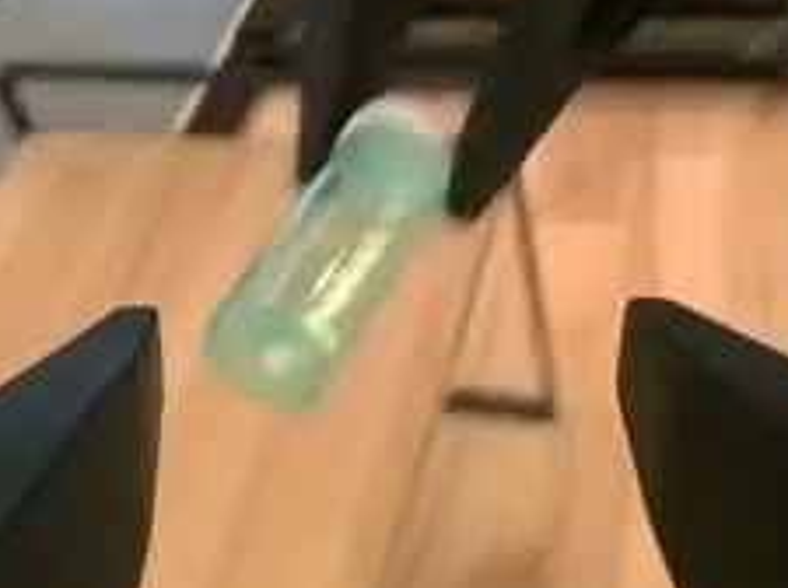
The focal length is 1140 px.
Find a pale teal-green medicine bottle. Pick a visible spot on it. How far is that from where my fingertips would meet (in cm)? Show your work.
Where the fingertips would meet: pixel (390, 356), depth ≈ 11.0 cm
Pale teal-green medicine bottle: pixel (292, 320), depth ≈ 18.6 cm
Forward = object depth - fingertip depth = 18.6 - 11.0 = 7.6 cm
Right of the fingertips ≈ -0.9 cm
Down from the fingertips ≈ 0.8 cm
Straight-line distance = sqrt(forward^2 + right^2 + down^2) = sqrt(7.6^2 + (-0.9)^2 + 0.8^2) = 7.7 cm
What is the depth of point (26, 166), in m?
0.445
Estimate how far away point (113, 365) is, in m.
0.089
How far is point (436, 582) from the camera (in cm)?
43.3
